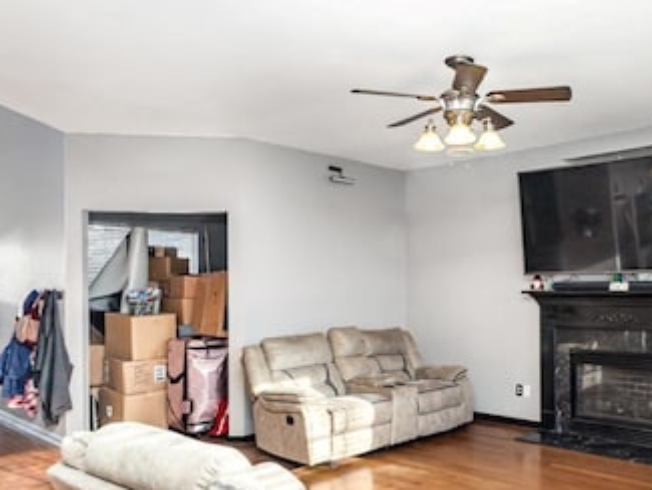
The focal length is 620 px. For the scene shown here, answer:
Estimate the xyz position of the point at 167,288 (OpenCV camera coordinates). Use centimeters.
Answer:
(-157, 47, 679)

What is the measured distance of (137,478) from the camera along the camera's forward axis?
1791 mm

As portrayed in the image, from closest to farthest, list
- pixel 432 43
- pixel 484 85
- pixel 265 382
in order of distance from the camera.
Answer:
pixel 432 43, pixel 484 85, pixel 265 382

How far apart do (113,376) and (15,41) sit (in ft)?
10.8

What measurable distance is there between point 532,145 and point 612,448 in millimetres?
2886

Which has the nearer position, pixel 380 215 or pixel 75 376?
pixel 75 376

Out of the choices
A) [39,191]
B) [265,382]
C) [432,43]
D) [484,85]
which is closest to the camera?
[432,43]

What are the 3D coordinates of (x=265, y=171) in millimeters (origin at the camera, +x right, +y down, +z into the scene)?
(-516, -672, 6097)

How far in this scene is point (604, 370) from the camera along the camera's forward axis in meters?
5.25

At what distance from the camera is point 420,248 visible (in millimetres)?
7042

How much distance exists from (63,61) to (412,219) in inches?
157

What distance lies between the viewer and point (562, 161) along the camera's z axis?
5636 mm

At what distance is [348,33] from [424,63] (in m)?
0.59

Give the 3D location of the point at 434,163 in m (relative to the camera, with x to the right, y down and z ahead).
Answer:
(1.21, -0.88, 6.74)

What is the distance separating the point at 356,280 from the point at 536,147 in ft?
7.68

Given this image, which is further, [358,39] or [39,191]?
[39,191]

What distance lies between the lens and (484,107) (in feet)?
11.6

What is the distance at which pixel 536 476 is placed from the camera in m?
4.21

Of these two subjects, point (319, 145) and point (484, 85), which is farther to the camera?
point (319, 145)

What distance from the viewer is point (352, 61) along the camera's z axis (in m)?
3.83

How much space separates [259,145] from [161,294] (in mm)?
1880

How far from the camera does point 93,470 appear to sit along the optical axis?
1.97 meters

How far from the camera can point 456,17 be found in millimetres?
3123
